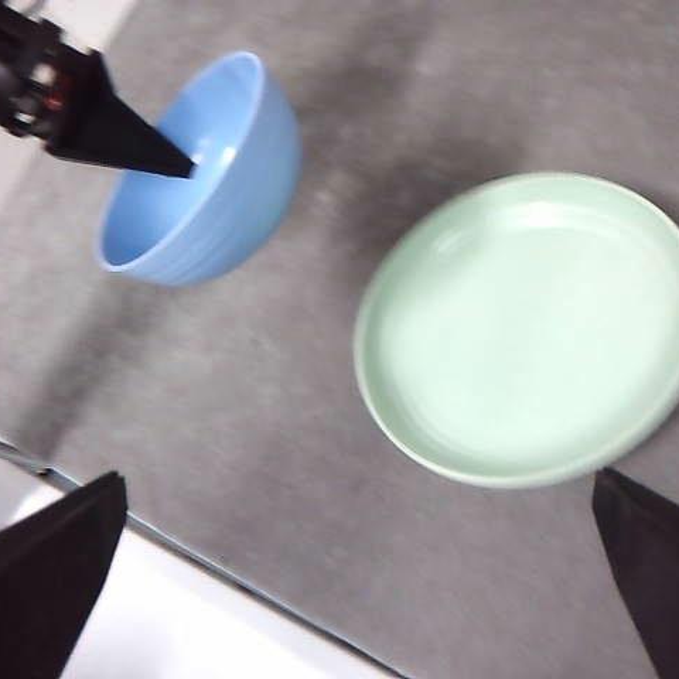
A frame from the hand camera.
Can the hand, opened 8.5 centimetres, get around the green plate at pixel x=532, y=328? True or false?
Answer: False
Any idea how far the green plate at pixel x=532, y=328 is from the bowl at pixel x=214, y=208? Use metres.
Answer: Roughly 0.200 metres
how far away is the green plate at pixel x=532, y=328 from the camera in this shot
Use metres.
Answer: Roughly 0.386 metres
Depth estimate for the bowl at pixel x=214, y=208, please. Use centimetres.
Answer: Roughly 30.2 centimetres
